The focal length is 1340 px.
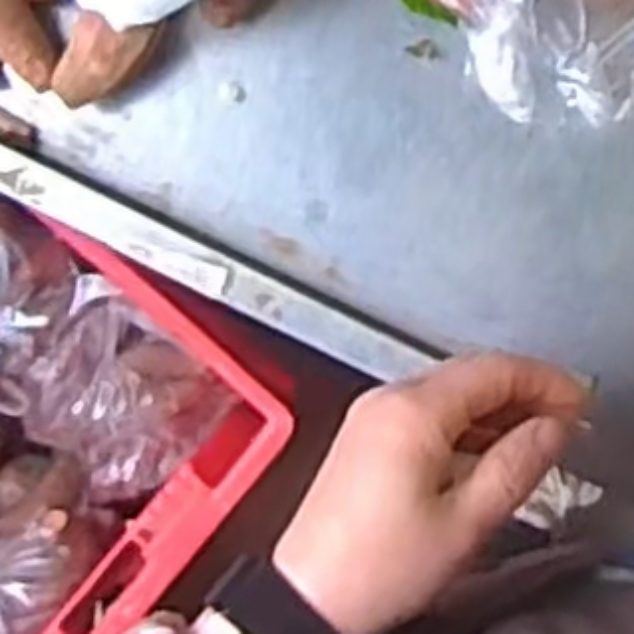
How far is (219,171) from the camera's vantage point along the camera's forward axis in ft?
1.940

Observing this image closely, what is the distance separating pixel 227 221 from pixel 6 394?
26.01 inches

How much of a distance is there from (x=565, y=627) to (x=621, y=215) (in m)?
0.183

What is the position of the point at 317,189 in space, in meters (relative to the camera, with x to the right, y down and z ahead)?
(0.000, -0.056, 0.589)

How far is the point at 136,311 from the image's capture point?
3.920ft

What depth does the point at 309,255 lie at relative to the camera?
592 millimetres

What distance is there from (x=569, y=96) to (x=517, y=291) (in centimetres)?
9.0

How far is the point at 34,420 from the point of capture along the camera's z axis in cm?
120.0

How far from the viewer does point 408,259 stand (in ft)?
1.924

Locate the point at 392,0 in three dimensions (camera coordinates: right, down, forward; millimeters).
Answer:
(32, -137, 572)

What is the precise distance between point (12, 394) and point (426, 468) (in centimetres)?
81.4

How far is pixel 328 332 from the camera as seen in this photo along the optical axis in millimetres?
576

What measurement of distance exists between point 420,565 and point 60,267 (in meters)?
0.811

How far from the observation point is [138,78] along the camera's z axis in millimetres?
593

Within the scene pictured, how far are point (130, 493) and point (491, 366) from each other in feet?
2.718

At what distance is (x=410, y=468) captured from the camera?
1.469ft

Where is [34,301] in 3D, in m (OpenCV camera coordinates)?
(-0.246, -0.015, 1.203)

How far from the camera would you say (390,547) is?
0.440 meters
